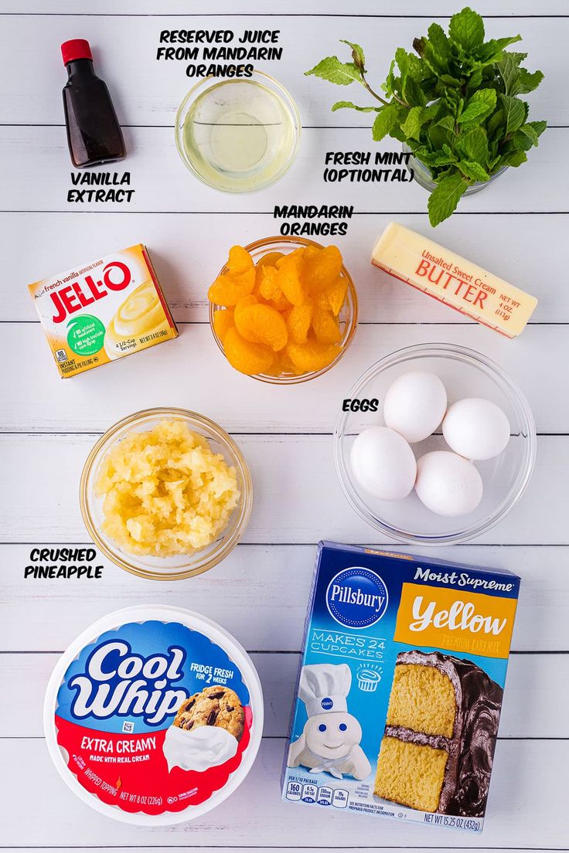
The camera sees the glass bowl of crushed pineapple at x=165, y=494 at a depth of 62.3 centimetres.
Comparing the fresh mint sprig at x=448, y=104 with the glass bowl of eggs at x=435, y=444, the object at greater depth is the glass bowl of eggs.
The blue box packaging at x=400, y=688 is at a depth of 62.6 centimetres.
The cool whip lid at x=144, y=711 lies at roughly 62.5 centimetres from the camera.
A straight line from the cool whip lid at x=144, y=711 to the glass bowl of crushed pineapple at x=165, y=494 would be 15.2 centimetres long.
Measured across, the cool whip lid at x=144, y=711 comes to 15.1 centimetres.
